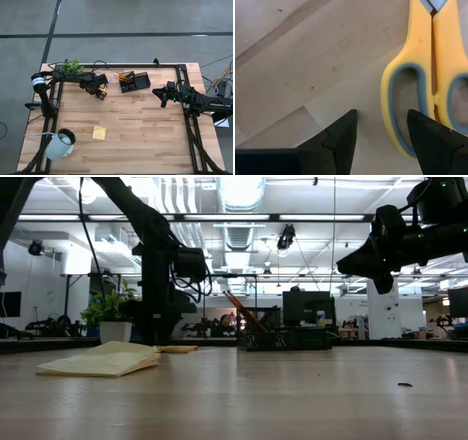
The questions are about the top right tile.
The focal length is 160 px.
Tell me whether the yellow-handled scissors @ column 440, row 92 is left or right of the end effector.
Right

